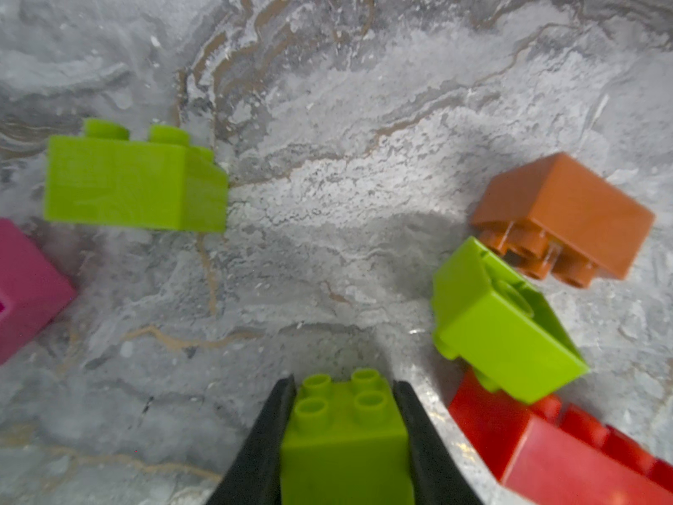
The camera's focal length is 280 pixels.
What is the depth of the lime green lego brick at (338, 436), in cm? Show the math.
Physical size: about 3.2 cm
Edge pixels: (283, 436), (407, 436)
Size in the image = 407 - 283 = 124 px
Distance = focal length * physical size / size in the image = 280 * 3.2 / 124 = 7.2 cm
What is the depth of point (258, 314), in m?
0.10
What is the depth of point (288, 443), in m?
0.07
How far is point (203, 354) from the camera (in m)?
0.10
